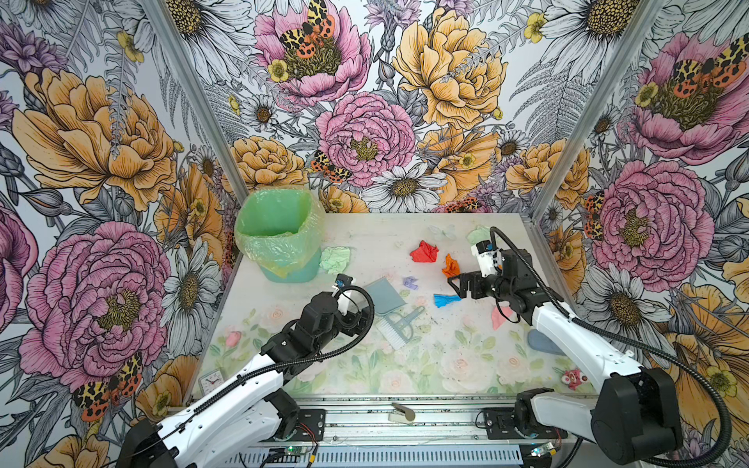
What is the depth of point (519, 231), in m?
1.19
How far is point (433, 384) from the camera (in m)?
0.82
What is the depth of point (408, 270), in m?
1.06
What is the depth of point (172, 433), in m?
0.42
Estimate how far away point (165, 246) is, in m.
0.76
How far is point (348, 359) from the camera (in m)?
0.86
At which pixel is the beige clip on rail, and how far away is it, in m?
(403, 414), 0.754 m
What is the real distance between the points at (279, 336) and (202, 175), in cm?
62.6
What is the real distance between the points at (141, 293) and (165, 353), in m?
0.18
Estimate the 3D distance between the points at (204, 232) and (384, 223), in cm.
63.9
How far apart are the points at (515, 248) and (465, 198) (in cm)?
67.6
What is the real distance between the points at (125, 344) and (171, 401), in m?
0.25
